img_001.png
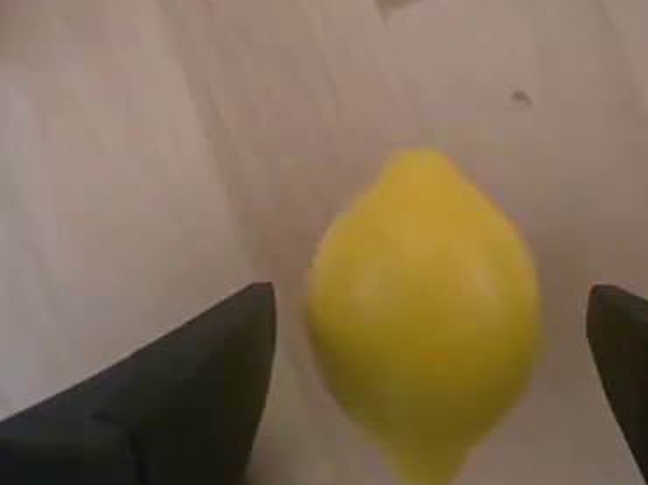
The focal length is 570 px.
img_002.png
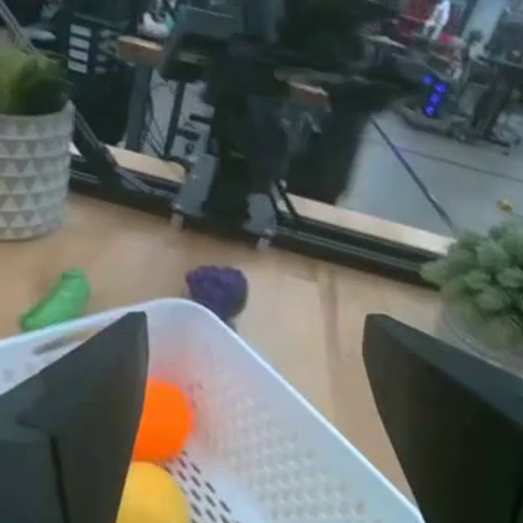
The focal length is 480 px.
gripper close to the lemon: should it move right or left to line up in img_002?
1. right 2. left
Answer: 2
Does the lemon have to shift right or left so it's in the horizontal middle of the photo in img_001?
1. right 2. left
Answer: 2
